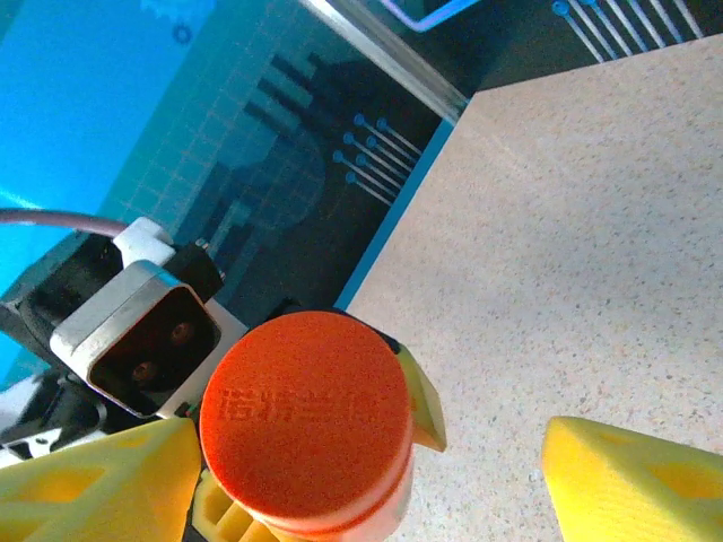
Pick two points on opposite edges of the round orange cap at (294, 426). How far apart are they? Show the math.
Actual size ≈ 4.7 cm
Opposite edges: (199, 426), (415, 426)
Apparent size = 415 − 199 = 216 px
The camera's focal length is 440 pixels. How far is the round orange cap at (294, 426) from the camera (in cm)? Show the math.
Depth = focal length × actual size ÷ apparent size = 440 × 4.7 ÷ 216 = 9.6 cm
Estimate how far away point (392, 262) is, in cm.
70.3
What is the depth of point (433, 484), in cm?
42.3
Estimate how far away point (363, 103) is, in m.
0.768
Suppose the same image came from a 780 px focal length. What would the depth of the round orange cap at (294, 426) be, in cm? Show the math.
Depth = focal length × actual size ÷ apparent size = 780 × 4.7 ÷ 216 = 17.0 cm
